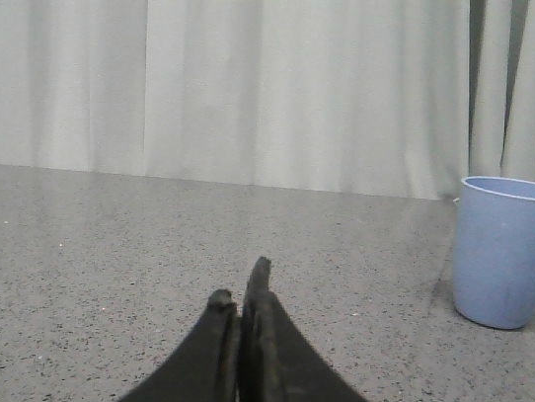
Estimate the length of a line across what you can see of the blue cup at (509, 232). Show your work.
Actual span: about 12.1 cm
Opposite edges: (496, 327), (517, 180)
Apparent span = sqrt((517 - 496)^2 + (327 - 180)^2) = 148 px
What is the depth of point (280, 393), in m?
0.074
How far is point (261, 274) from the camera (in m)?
0.137
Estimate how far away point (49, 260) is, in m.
0.443
